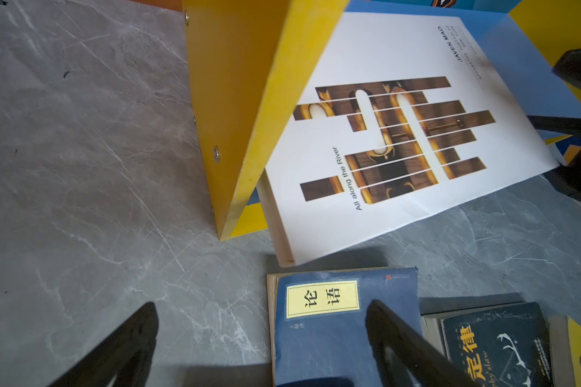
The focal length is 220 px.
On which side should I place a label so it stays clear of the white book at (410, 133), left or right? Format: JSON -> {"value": "left"}
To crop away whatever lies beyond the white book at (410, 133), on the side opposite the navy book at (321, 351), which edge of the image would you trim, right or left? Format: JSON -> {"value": "right"}
